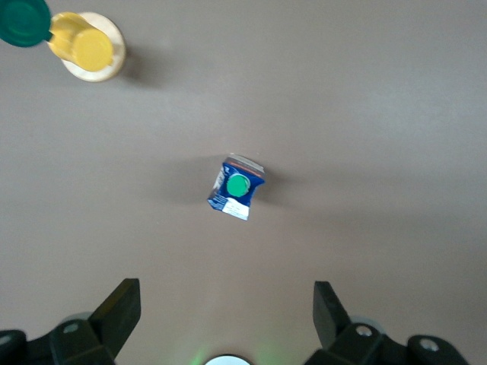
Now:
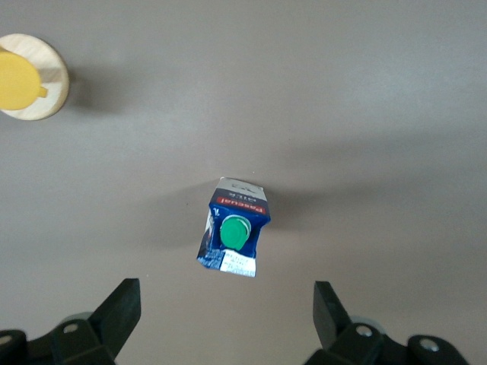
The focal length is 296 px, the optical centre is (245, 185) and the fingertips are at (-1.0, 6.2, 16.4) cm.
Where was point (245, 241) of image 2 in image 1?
[244, 194]
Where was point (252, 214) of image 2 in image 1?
[252, 176]
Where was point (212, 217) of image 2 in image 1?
[223, 173]
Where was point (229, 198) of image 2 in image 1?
[237, 163]
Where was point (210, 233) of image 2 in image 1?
[219, 186]
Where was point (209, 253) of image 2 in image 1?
[216, 197]
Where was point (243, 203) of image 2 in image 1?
[246, 168]
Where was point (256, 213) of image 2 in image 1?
[255, 176]
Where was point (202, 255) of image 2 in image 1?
[211, 197]
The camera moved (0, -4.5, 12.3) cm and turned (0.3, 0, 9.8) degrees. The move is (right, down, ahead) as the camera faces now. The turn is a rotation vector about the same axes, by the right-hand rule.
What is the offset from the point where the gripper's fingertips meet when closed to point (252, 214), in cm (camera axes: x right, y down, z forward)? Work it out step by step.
Match in image 1: (252, 176)
Lens distortion: small
With the camera's turn undone = (252, 176) rotated by (-0.3, 0, -9.8) degrees = (250, 176)
Disparity in y = 176 - 214 = -38 px
Pixels from centre = 176 - 185 = -9 px
Depth = (focal length * move down - pixels from centre * move ahead) / disparity = (296 * (-4.5) - (-9) * 12.3) / (-38) = (-1332 - (-110.7)) / (-38) = -1221.3 / (-38) = 32.1 cm
Right of the camera = (x - centre x) * depth / focal length = (252 - 245) * 32.1 / 296 = 0.8 cm
Down from the camera = (y - centre y) * depth / focal length = (214 - 185) * 32.1 / 296 = 3.1 cm
From the fingertips = (right, down, depth) - fingertips = (0.8, 3.1, 32.1) - (-1.0, 6.2, 16.4) = (1.8, -3.1, 15.7) cm
Between the fingers? no
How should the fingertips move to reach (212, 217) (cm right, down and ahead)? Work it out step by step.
Match in image 1: (223, 173)
Lens distortion: small
With the camera's turn undone = (223, 173) rotated by (-0.3, 0, -9.8) degrees = (221, 178)
Disparity in y = 178 - 217 = -39 px
Pixels from centre = 178 - 185 = -7 px
Depth = (focal length * move down - pixels from centre * move ahead) / disparity = (296 * (-4.5) - (-7) * 12.3) / (-39) = (-1332 - (-86.1)) / (-39) = -1245.9 / (-39) = 31.9 cm
Right of the camera = (x - centre x) * depth / focal length = (212 - 245) * 31.9 / 296 = -3.6 cm
Down from the camera = (y - centre y) * depth / focal length = (217 - 185) * 31.9 / 296 = 3.4 cm
From the fingertips = (right, down, depth) - fingertips = (-3.6, 3.4, 31.9) - (-1.0, 6.2, 16.4) = (-2.6, -2.8, 15.5) cm
Between the fingers? no
